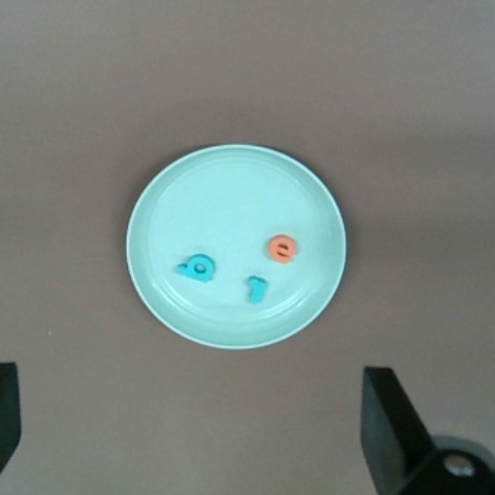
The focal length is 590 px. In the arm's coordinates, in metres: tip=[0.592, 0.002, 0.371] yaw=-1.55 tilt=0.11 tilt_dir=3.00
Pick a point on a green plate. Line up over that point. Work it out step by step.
Green plate: at (201, 204)
Spot straight below the gripper: (225, 146)
Gap right in the image ≈ -0.022 m
Gap up in the image ≈ -0.058 m
Image right, in the arm's axes = (cos(yaw), sin(yaw)) = (cos(-1.55), sin(-1.55)) = (0.021, -1.000)
Image up, in the arm's axes = (-sin(yaw), cos(yaw)) = (1.000, 0.021)
Move = gap right × image right + gap up × image up = -0.022 × (0.021, -1.000) + (-0.058) × (1.000, 0.021) = (-0.058, 0.021) m
New position = tip + move = (0.592, 0.002) + (-0.058, 0.021) = (0.534, 0.023) m
Length of the move = √((-0.058)² + 0.021²) = 0.062 m
Lined up before moving (within 0.02 m)? 0.062 ≥ 0.02, so no
